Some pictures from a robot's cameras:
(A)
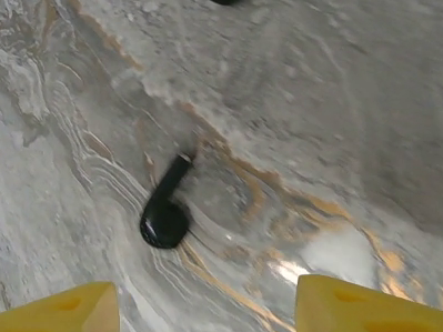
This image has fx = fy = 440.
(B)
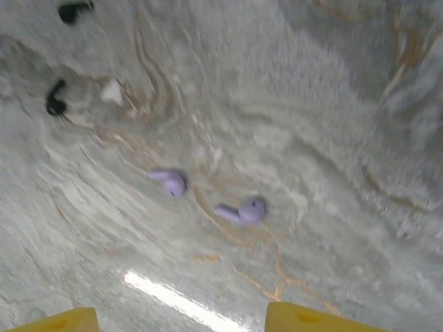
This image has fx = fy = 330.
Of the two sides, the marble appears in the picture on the right.
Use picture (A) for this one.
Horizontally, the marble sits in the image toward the left.
